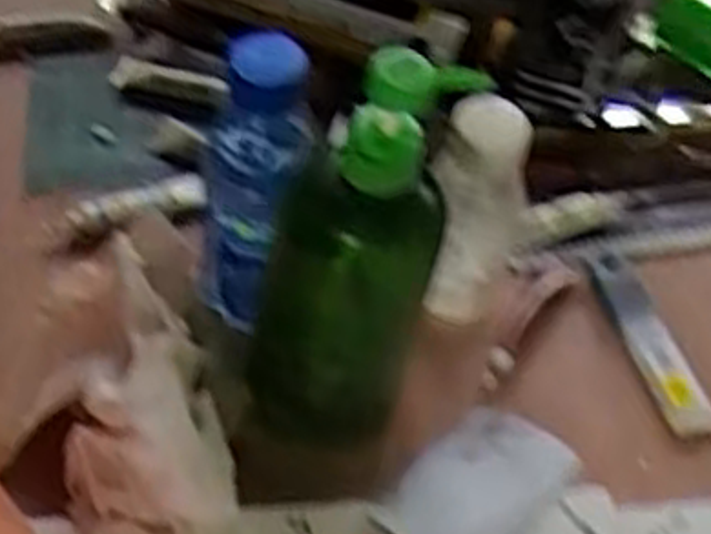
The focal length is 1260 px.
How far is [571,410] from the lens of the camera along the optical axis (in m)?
0.767

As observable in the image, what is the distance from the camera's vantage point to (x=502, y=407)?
2.502 ft

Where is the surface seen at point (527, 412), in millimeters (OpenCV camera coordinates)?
(103, 87, 762)

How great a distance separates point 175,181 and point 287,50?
22.8 centimetres

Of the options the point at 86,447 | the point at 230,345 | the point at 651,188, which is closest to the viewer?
the point at 86,447

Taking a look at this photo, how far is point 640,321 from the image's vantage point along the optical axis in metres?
0.813

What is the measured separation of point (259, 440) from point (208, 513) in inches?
3.40

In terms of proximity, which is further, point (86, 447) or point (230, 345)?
point (230, 345)

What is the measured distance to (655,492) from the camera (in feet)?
2.466

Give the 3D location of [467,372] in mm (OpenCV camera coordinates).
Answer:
(70, 67, 797)

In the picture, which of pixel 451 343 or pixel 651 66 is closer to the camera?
pixel 451 343

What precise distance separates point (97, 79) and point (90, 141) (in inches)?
3.03

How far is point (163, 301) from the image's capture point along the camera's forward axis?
701 millimetres

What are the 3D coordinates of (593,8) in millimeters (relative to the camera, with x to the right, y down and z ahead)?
(182, -198, 986)

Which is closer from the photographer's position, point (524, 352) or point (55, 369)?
point (55, 369)

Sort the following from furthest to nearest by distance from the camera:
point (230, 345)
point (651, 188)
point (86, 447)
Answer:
point (651, 188)
point (230, 345)
point (86, 447)

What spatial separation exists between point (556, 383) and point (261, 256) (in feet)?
0.659

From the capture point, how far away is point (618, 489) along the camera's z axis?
736 millimetres

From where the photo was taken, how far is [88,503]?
2.239 ft

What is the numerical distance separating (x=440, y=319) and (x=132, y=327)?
8.23 inches

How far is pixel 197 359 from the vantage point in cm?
70.0

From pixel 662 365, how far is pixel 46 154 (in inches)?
17.33

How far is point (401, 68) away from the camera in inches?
22.07
